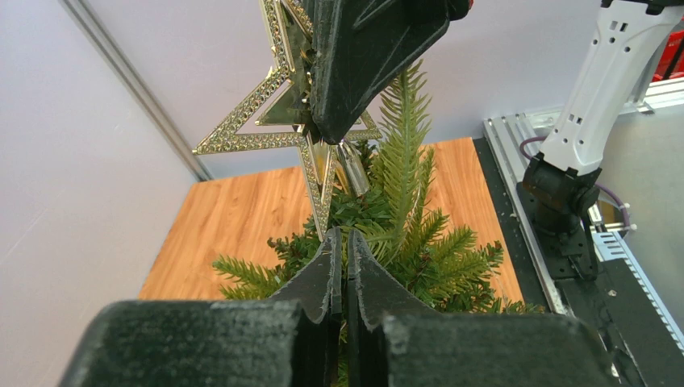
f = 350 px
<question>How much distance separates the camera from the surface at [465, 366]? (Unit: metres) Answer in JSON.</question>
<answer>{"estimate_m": 0.031}</answer>
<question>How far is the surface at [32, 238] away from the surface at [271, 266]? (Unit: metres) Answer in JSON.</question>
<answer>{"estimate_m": 0.369}</answer>
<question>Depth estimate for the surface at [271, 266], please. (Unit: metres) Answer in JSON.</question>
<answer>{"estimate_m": 0.663}</answer>
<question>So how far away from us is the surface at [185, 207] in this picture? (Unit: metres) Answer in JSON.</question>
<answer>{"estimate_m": 0.852}</answer>
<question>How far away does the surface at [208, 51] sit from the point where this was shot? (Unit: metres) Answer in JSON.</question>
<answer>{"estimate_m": 0.711}</answer>
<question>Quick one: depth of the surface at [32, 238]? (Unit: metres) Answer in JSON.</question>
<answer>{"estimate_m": 0.526}</answer>
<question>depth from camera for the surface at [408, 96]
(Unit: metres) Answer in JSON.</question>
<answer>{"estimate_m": 0.153}</answer>
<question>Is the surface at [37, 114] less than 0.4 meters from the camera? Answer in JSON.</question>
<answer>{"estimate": false}</answer>
